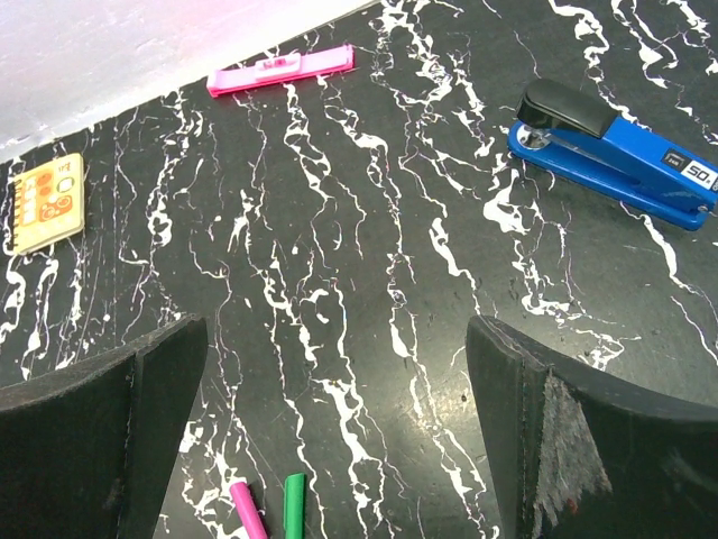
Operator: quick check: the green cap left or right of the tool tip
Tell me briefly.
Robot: left
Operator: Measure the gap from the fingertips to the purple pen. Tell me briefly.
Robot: 21.6 centimeters in a straight line.
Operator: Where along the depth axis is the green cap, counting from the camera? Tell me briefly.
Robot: Somewhere near 29.8 centimeters.
